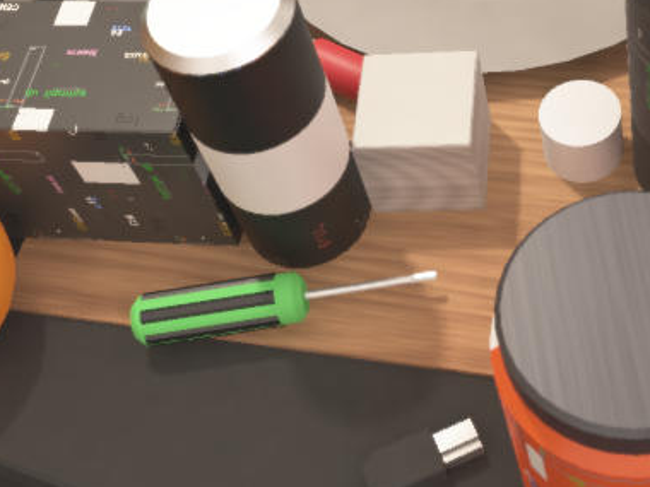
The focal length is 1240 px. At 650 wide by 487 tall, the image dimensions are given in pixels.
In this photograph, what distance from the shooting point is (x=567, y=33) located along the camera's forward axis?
0.53 m

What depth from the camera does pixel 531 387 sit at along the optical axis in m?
0.32

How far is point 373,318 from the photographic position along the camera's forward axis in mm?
492

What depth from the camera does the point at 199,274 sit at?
0.52 meters

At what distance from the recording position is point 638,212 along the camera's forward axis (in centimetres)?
33.5

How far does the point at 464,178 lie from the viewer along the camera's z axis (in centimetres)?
48.7

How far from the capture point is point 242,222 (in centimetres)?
49.4

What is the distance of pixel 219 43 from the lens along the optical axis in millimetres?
403

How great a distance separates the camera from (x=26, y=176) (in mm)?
506
